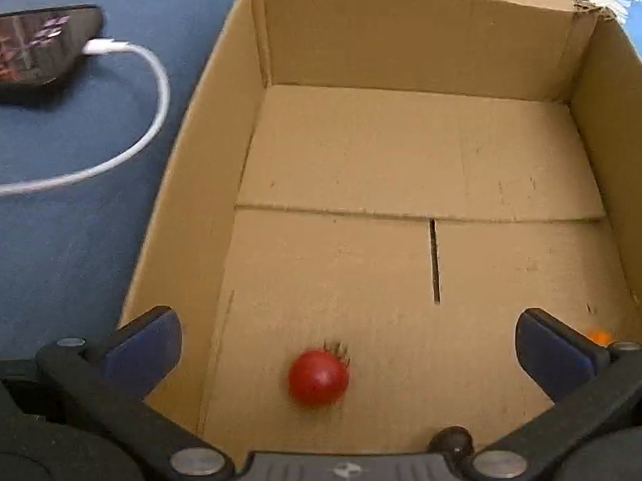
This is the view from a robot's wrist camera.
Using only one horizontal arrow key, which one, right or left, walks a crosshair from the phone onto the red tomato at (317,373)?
Right
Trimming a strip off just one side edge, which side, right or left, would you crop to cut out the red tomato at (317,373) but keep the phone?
Right
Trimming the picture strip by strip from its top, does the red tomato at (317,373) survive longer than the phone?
Yes
